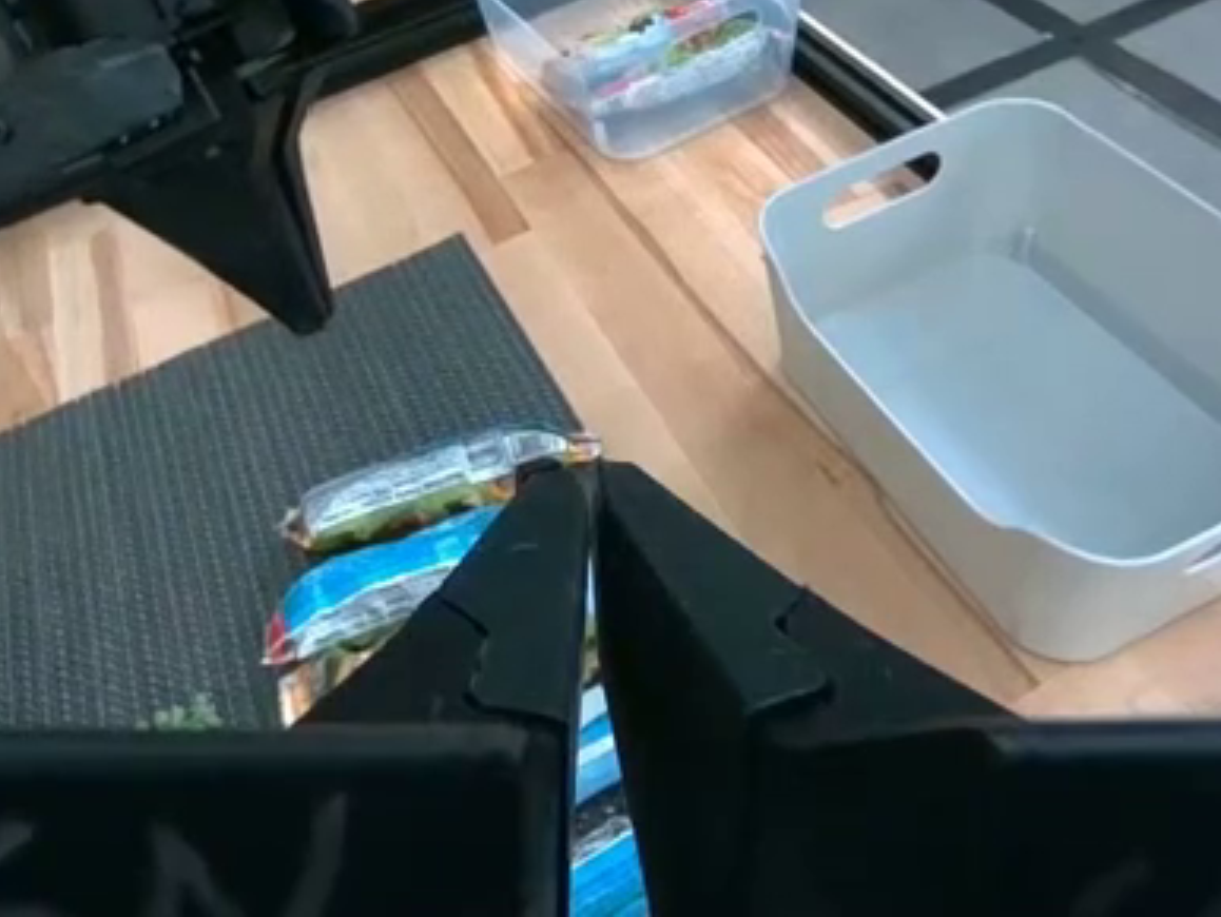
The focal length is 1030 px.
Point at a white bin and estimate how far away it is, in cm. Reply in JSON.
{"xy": [1121, 400], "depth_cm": 40.8}
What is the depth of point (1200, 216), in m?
0.369
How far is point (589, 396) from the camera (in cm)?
46.9
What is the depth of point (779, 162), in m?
0.554
